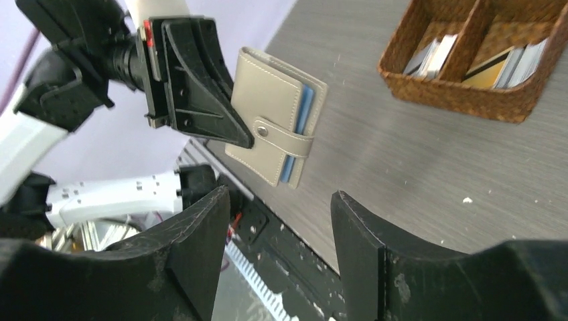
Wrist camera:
What's the left-right separation from the fingertips to the card holder at (270,81)? [centimetres]
Answer:
Left: 0.8 cm
Say whether the arm needs to shift left or right to align with the thin credit card at (306,90).
Answer:
Right
What's the camera depth reading for the card holder at (270,81)? [centimetres]
Answer:
21.3 cm
